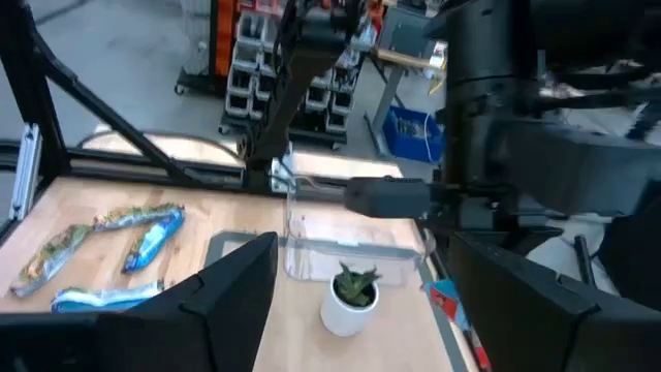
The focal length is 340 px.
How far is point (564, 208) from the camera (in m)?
0.151
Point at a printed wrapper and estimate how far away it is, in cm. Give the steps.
Location: (49, 258)
Opposite edges: (41, 249), (60, 268)
Size in the image = sqrt((60 - 41)^2 + (268 - 249)^2) = 27 px
True size: about 3.6 cm
Distance = focal length * true size / size in the image = 340 * 3.6 / 27 = 45.3 cm
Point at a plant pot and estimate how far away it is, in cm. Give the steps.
Location: (345, 318)
Opposite edges: (322, 306), (373, 311)
Size in the image = sqrt((373 - 322)^2 + (311 - 306)^2) = 51 px
True size: about 7.9 cm
Distance = focal length * true size / size in the image = 340 * 7.9 / 51 = 52.7 cm
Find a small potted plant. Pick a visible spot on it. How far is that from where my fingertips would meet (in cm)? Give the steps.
Where the fingertips would meet: at (364, 245), depth: about 10.9 cm
Small potted plant: at (352, 295), depth: about 48.6 cm
Forward = object depth - fingertip depth = 48.6 - 10.9 = 37.7 cm
Right of the fingertips: about 2.0 cm
Down from the fingertips: about 13.7 cm
Straight-line distance = sqrt(forward^2 + right^2 + down^2) = sqrt(37.7^2 + 2.0^2 + 13.7^2) = 40.2 cm
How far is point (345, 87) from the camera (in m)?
2.271
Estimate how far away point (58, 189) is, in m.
0.592
